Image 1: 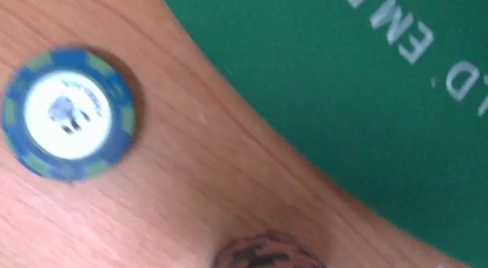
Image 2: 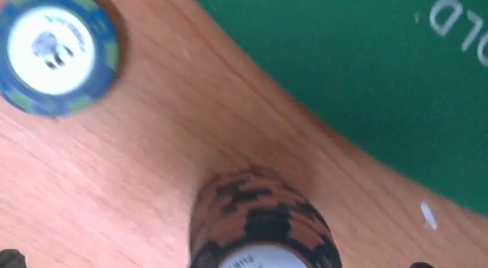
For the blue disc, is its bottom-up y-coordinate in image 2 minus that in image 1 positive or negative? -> positive
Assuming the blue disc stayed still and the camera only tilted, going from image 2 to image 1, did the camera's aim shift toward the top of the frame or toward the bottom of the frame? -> toward the top of the frame
